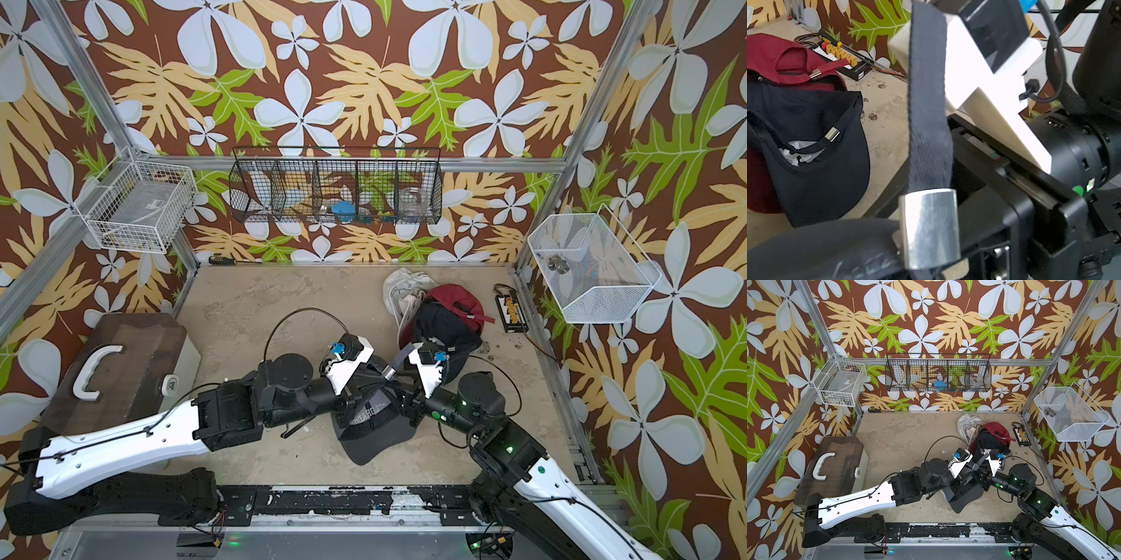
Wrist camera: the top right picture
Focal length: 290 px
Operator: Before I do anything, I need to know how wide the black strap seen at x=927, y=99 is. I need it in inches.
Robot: 0.5 inches
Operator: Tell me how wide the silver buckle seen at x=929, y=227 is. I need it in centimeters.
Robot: 1.8 centimeters
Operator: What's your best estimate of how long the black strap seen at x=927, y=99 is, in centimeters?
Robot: 5.4 centimeters
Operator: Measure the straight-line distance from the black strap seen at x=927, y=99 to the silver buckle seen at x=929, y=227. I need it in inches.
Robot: 1.4 inches
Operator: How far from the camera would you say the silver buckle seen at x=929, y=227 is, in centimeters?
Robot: 8.6 centimeters
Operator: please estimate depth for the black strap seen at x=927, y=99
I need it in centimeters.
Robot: 8.8 centimeters
